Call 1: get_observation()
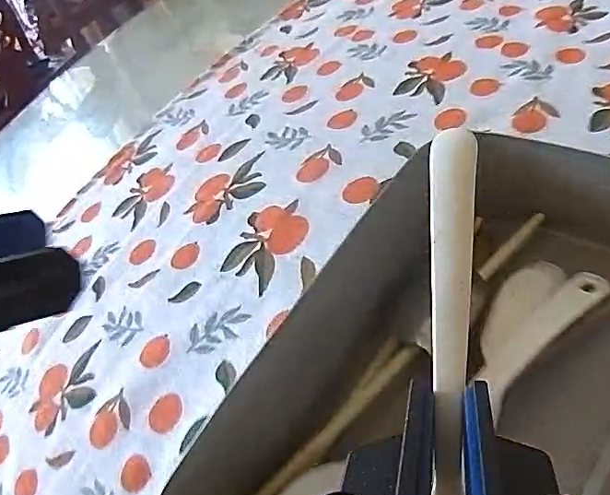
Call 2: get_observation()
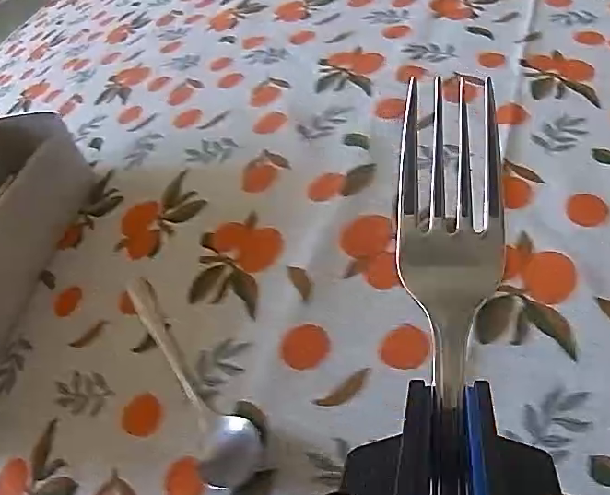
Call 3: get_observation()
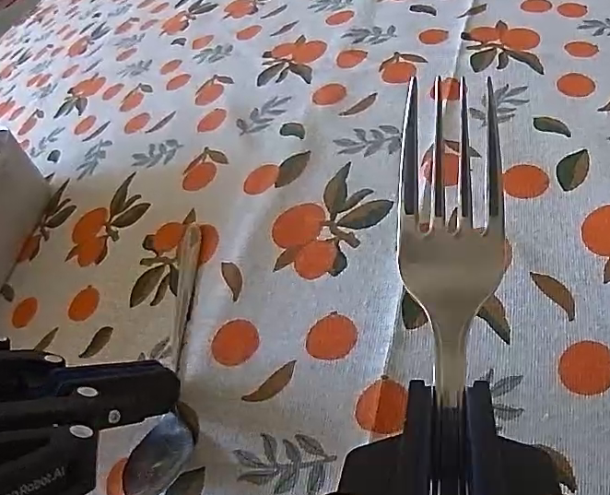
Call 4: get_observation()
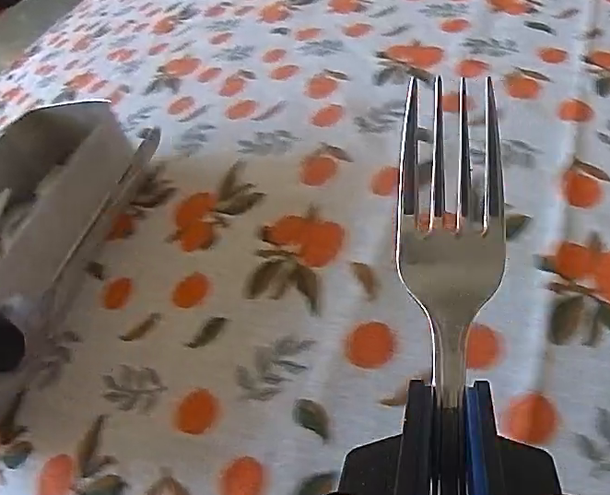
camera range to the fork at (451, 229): 15 centimetres
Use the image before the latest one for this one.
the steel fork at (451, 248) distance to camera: 14 centimetres
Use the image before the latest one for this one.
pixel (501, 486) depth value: 8 centimetres
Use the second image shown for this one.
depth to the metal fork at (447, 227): 14 centimetres
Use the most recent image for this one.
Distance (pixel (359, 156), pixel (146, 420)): 17 centimetres
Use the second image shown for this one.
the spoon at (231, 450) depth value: 21 centimetres
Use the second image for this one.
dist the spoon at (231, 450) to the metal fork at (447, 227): 13 centimetres
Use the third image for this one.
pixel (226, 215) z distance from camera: 28 centimetres
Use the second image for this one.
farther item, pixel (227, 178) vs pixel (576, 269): pixel (227, 178)
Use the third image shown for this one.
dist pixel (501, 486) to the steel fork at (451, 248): 7 centimetres
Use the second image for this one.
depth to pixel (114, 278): 30 centimetres
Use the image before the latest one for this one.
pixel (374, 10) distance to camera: 38 centimetres
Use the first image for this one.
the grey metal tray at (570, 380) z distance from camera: 20 centimetres
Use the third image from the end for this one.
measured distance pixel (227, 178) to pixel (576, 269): 20 centimetres
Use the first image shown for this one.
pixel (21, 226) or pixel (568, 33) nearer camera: pixel (21, 226)
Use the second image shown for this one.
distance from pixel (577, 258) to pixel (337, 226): 11 centimetres
